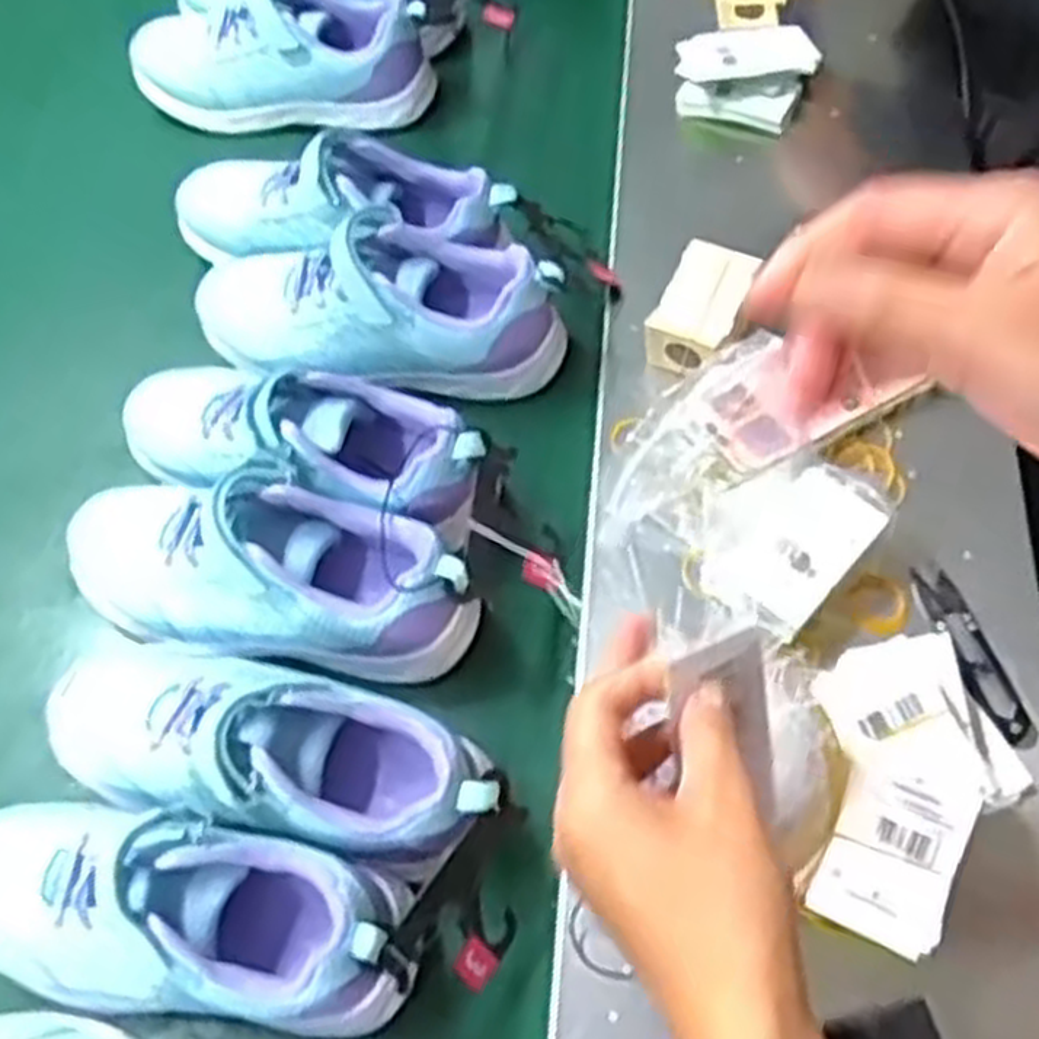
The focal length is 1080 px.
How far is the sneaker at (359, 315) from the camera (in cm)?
69.3
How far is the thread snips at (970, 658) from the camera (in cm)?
55.0
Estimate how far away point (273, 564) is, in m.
0.56
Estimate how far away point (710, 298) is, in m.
0.63
